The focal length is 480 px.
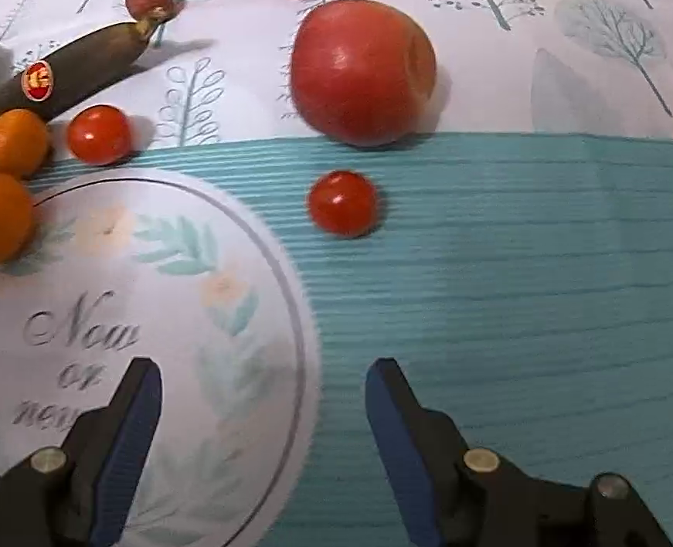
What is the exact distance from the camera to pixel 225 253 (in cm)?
19.5

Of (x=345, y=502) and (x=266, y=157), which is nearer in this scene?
(x=345, y=502)

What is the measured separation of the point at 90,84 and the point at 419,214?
0.655ft

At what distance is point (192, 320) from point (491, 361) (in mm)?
119

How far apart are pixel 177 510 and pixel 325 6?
0.208m

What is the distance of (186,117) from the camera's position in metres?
0.231

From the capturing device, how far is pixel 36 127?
0.202 meters

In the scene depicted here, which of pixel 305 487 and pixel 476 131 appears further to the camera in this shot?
pixel 476 131

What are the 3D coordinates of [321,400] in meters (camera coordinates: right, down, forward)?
(-0.005, 0.046, 0.169)

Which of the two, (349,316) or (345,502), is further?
(349,316)

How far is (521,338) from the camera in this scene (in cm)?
17.6

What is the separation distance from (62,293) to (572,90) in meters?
0.290

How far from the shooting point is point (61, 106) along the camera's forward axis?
0.232 meters

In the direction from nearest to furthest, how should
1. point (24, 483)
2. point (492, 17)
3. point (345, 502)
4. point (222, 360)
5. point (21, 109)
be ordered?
point (24, 483)
point (345, 502)
point (222, 360)
point (21, 109)
point (492, 17)

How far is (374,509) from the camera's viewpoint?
0.151 metres

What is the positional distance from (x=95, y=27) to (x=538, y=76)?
30.3 cm

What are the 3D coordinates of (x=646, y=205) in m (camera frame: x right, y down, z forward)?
(0.158, -0.030, 0.200)

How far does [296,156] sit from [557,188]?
0.414ft

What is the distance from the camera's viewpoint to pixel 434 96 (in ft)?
0.761

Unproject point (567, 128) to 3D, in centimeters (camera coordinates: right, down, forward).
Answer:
(12.5, -7.3, 22.1)

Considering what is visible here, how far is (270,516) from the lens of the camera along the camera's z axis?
5.92 inches

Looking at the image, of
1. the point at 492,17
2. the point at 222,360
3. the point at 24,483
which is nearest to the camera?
the point at 24,483

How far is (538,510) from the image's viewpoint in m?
0.069
